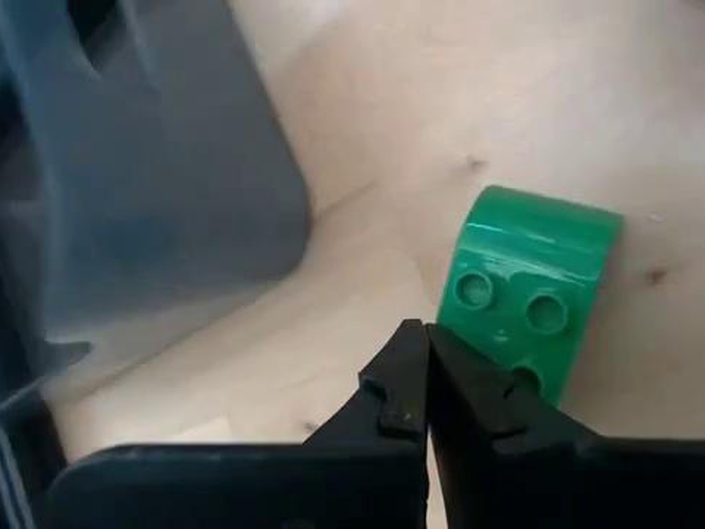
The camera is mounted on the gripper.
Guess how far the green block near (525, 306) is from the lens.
Somewhere near 92 millimetres.
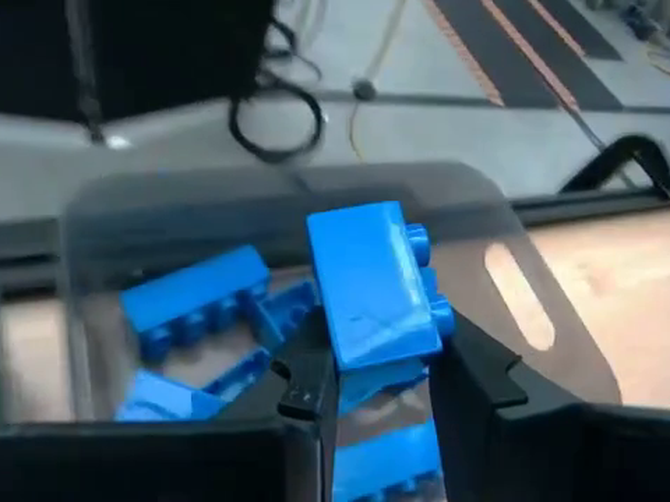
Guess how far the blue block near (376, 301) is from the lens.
Somewhere near 79 millimetres.
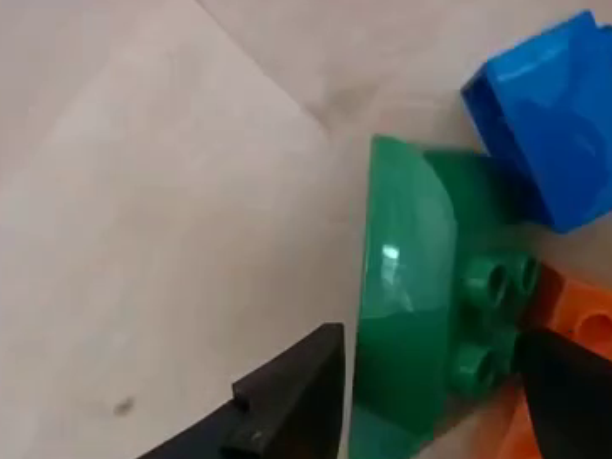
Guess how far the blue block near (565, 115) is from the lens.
Somewhere near 84 millimetres.
